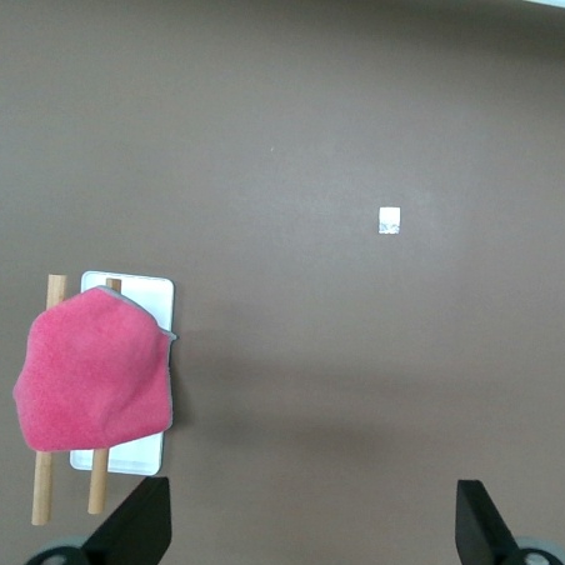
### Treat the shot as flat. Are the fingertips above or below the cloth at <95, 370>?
below

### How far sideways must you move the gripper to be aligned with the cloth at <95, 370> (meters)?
left 0.228 meters

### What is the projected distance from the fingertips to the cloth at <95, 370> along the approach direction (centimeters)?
roughly 29.0 centimeters

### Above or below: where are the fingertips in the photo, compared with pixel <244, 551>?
above

